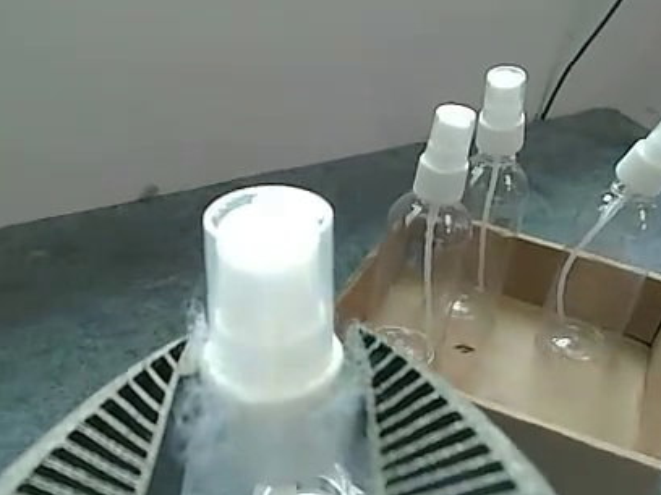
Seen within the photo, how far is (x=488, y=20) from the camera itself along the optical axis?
0.60 m

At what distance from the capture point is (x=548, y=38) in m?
0.65

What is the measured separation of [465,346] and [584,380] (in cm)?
6.1

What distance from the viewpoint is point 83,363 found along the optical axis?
366 mm

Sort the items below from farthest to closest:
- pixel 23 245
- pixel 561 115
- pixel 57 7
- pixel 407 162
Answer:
1. pixel 561 115
2. pixel 407 162
3. pixel 23 245
4. pixel 57 7

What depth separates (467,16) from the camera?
58.9cm

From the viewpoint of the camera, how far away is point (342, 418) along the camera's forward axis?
10.9 centimetres

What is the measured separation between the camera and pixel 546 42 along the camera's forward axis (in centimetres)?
65.5

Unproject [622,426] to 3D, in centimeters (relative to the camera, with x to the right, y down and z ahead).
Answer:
(14.2, 8.8, 37.7)

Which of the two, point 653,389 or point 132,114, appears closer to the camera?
point 653,389

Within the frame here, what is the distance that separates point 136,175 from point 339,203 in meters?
0.15

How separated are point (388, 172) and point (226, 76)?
0.16m

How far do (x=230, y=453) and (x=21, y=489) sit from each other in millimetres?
34

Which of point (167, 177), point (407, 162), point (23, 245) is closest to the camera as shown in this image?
point (23, 245)

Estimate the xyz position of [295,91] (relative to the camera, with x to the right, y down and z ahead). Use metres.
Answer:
(-0.026, -0.115, 0.534)

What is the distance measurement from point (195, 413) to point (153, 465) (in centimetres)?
1.6

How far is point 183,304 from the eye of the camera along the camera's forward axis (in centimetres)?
41.7

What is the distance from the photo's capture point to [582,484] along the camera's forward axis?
316mm

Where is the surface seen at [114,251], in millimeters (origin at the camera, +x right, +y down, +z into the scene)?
(-137, 3, 453)

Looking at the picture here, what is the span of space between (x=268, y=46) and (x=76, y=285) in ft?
0.69

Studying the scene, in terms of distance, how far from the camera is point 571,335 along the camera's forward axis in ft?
1.39

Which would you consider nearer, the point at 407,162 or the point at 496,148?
the point at 496,148

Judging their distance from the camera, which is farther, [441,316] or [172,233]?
[172,233]
